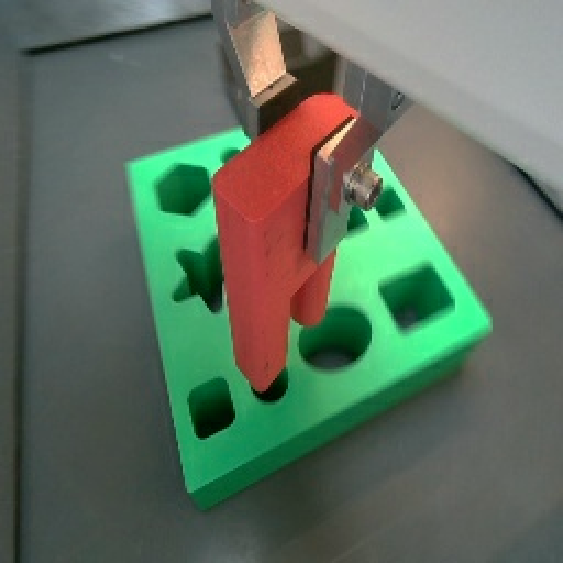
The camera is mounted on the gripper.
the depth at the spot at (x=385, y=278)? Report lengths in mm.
268 millimeters
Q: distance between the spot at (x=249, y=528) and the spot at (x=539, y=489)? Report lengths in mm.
212 millimeters
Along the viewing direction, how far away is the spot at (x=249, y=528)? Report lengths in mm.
233 millimeters
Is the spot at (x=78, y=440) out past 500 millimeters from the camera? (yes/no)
no
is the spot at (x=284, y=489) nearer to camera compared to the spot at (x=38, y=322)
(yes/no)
yes
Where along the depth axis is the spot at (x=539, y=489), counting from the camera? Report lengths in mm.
250 millimeters
